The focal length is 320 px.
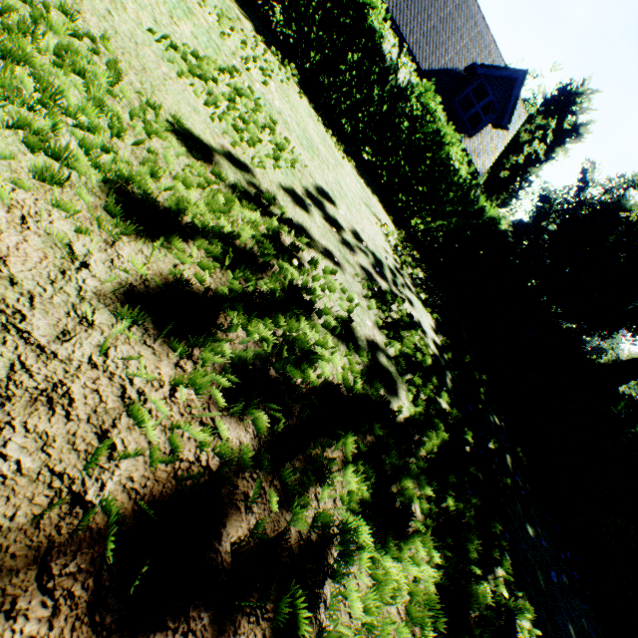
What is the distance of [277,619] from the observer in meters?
1.16

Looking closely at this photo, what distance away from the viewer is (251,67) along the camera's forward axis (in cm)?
489

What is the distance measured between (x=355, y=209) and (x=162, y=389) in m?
4.81

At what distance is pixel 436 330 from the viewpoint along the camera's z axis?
577 centimetres

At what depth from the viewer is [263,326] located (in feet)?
6.52

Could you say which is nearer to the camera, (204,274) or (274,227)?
(204,274)

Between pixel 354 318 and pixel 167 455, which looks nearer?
pixel 167 455

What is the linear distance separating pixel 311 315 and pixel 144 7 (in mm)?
3485

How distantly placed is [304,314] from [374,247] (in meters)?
3.25

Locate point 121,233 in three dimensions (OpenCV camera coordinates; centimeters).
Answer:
(-94, -41, 152)

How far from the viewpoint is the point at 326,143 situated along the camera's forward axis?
21.0 feet

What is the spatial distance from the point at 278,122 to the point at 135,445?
4755 millimetres

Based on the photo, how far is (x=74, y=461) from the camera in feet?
3.26

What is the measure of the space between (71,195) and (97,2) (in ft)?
7.60

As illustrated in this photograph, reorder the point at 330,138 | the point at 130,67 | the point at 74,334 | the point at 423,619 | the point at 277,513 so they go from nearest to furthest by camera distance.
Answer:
the point at 74,334, the point at 277,513, the point at 423,619, the point at 130,67, the point at 330,138

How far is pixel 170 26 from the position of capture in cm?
336

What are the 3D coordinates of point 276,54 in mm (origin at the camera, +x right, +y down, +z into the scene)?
(-869, -5429, 6543)

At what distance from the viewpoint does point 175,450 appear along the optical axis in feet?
3.96

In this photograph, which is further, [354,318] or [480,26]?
[480,26]

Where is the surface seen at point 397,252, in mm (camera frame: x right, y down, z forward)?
(1616, -1369, 6586)

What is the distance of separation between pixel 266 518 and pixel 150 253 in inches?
53.1

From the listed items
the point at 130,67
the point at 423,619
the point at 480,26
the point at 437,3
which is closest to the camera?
the point at 423,619

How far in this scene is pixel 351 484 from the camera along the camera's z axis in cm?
181
